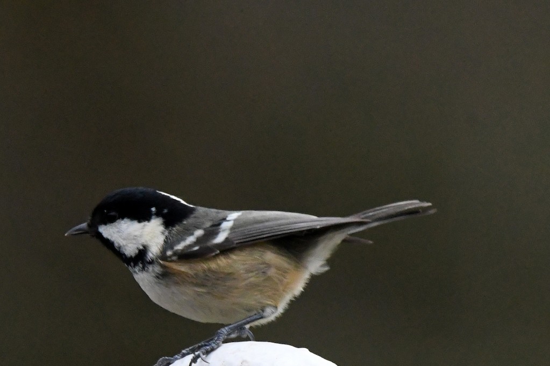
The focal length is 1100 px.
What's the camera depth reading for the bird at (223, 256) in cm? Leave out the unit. 31.7
